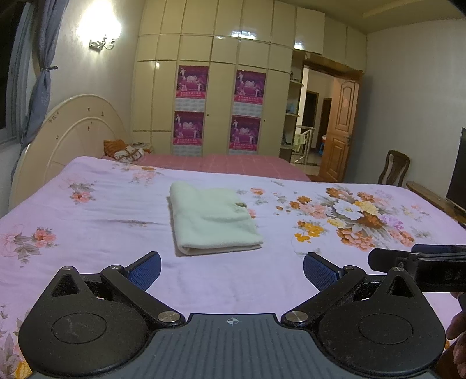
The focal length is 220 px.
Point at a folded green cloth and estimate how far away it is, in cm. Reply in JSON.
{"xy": [213, 219], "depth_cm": 50.8}
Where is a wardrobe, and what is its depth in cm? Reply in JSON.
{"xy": [215, 87], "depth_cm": 259.6}
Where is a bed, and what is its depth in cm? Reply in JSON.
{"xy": [87, 222], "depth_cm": 45.7}
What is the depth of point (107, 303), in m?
0.06
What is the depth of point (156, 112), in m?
2.60
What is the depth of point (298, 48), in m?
2.46
